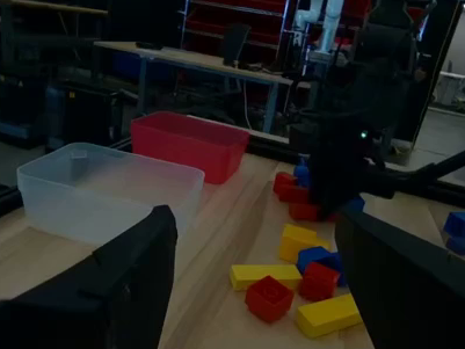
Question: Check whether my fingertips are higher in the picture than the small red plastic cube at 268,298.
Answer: Yes.

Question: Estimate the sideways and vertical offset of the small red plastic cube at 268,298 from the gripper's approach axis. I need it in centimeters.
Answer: 2.7 centimeters to the right, then 17.7 centimeters down.

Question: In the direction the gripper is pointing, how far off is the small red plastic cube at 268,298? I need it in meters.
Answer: About 0.180 meters.

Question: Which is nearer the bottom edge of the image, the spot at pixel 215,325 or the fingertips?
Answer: The spot at pixel 215,325.

